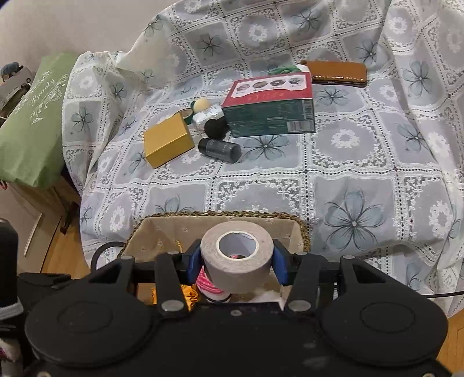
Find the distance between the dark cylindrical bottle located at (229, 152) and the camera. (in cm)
29.6 cm.
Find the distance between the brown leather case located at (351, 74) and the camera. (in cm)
34.6 cm.
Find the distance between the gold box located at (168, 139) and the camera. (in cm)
34.8 cm.
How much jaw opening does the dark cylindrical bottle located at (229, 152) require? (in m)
0.027 m.
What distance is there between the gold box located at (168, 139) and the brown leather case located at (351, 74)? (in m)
0.377 m.
